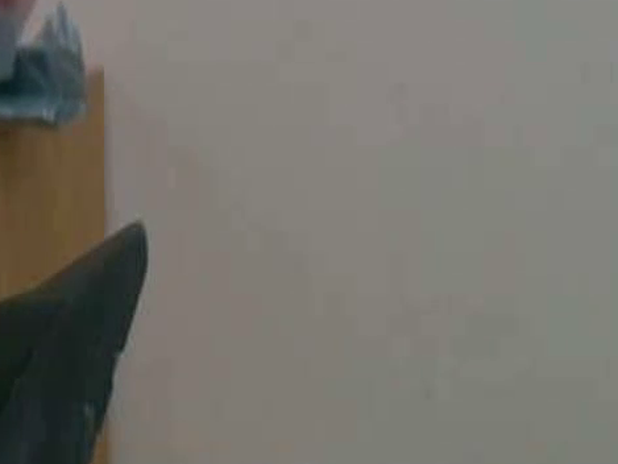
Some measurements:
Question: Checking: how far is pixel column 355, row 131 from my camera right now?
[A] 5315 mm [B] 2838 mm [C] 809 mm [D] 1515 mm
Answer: [C]

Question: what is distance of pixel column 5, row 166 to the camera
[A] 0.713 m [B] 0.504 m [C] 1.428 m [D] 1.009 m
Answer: [B]

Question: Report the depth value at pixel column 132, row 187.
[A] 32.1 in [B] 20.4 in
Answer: [A]

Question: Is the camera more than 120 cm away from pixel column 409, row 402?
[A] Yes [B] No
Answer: [B]

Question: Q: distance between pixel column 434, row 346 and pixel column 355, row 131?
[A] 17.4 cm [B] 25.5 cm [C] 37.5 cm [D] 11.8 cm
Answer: [B]

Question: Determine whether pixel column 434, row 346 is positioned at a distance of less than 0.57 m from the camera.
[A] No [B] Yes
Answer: [A]

